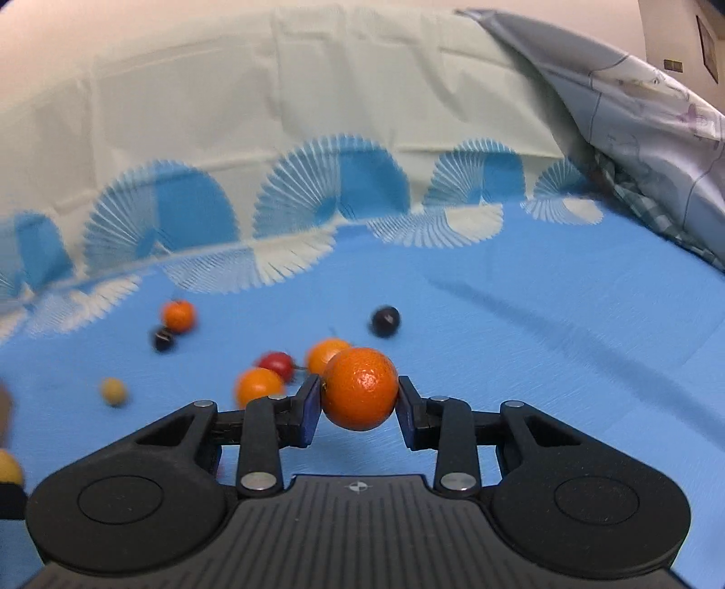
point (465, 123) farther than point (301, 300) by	18.9 centimeters
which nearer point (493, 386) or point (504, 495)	Point (504, 495)
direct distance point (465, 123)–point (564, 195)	32.0 centimeters
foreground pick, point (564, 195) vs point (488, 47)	Point (488, 47)
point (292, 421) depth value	9.5 centimeters
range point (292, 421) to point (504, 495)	6.4 centimeters
